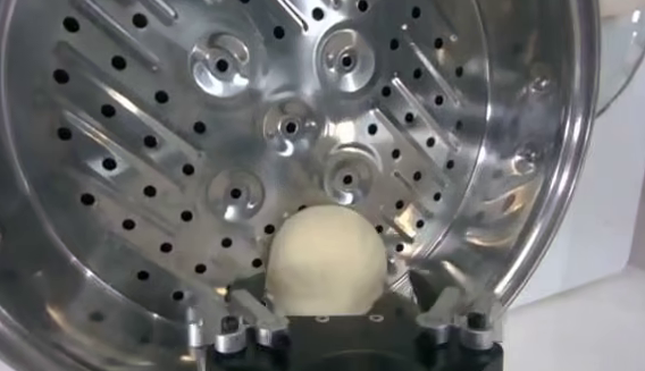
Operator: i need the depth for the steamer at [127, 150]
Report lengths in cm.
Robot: Close to 19.8 cm.
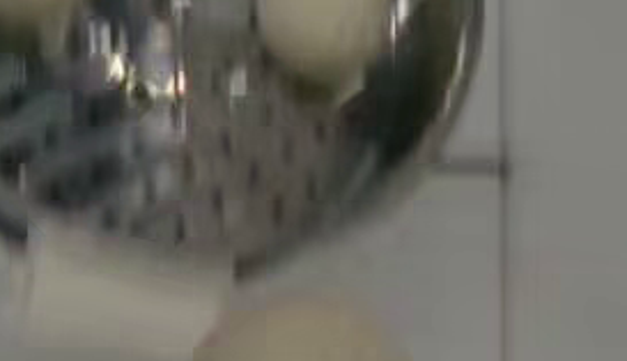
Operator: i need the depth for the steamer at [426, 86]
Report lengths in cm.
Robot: Close to 38.7 cm.
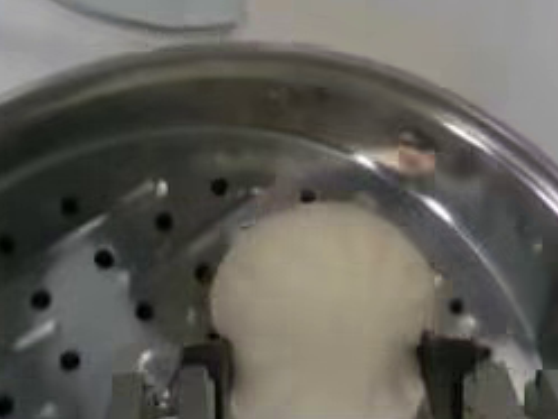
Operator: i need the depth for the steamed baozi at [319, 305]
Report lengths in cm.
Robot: Close to 23.0 cm.
